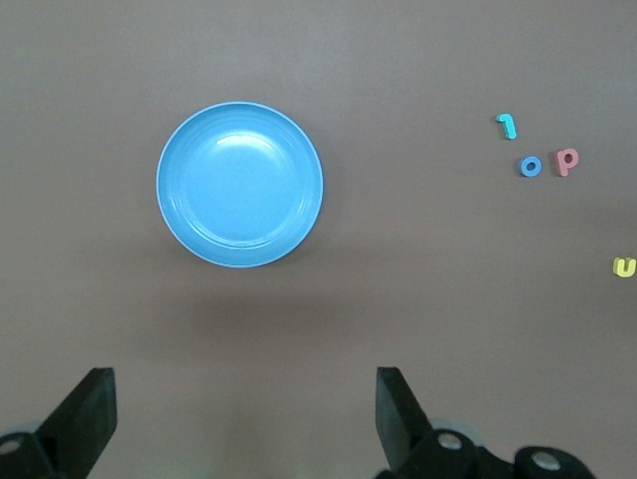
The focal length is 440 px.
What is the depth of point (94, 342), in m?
0.579
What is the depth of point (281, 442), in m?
0.601
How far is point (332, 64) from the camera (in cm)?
52.8
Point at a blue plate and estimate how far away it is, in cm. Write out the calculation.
Location: (240, 170)
Edges: (156, 184), (322, 184)
Apparent size = 322 − 156 = 166 px
Physical size ≈ 19.7 cm
Depth = focal length × physical size / apparent size = 440 × 19.7 / 166 = 52.2 cm
